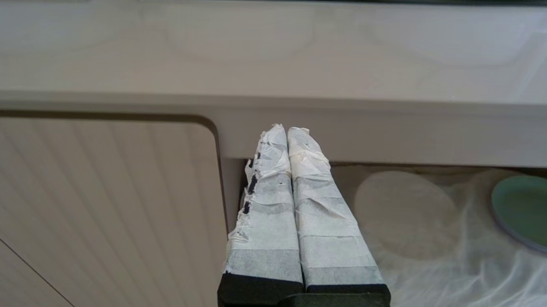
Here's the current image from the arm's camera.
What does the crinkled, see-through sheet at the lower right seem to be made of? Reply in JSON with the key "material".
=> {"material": "plastic"}
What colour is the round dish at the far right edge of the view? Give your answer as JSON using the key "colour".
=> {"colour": "green"}
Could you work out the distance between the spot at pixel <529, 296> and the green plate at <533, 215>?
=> 0.175 m
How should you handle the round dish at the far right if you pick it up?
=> Grip the rim gently, keep it level
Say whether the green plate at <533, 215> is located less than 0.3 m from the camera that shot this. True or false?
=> False
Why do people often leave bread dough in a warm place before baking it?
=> Warmth helps the yeast work so the dough rises.
